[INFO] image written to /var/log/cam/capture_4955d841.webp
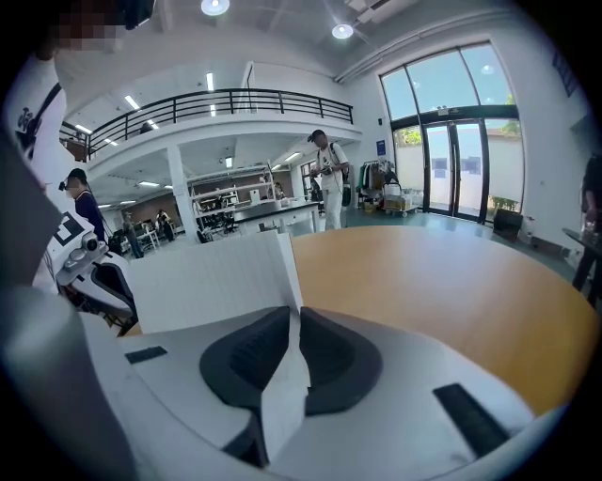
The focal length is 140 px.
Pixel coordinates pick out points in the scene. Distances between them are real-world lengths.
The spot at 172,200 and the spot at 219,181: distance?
About 2.21 m
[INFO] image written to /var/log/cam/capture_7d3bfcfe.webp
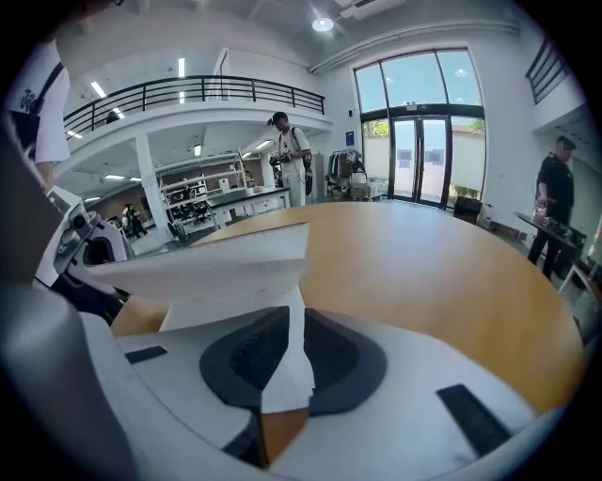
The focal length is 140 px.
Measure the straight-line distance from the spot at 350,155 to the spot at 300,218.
About 4.56 m
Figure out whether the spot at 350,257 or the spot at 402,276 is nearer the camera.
The spot at 402,276
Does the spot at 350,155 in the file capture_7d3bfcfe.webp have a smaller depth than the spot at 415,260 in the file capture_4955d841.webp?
No
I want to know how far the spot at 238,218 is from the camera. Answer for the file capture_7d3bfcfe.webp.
About 3.51 m
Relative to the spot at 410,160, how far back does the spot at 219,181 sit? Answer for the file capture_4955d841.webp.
About 2.56 m
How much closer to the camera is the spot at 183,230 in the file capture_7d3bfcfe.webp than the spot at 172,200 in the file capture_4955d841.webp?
2.23 m
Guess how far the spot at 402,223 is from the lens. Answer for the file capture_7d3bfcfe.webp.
About 0.38 m
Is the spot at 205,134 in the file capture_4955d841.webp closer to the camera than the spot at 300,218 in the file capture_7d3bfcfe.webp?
No
